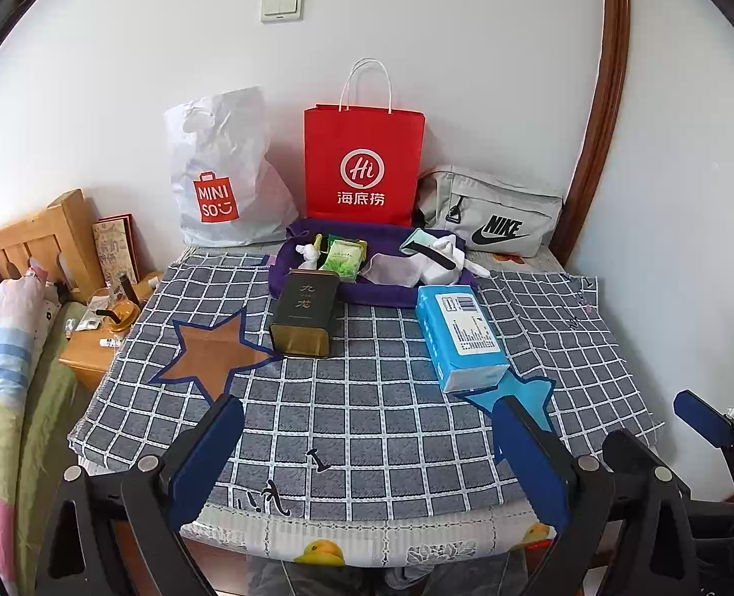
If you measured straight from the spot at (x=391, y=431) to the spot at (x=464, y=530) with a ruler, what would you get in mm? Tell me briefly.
Straight line: 151 mm.

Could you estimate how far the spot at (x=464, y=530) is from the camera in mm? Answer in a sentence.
The depth is 255 mm.

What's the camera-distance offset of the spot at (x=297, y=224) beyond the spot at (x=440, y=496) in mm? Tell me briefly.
Looks like 332 mm.

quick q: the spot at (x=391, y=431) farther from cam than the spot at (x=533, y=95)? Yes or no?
No.

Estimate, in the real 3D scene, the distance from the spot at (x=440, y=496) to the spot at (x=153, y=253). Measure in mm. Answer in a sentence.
That's roughly 963 mm.

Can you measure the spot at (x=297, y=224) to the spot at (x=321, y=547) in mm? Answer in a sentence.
That's roughly 561 mm.

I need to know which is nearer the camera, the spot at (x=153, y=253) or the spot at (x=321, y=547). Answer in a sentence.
The spot at (x=321, y=547) is closer.

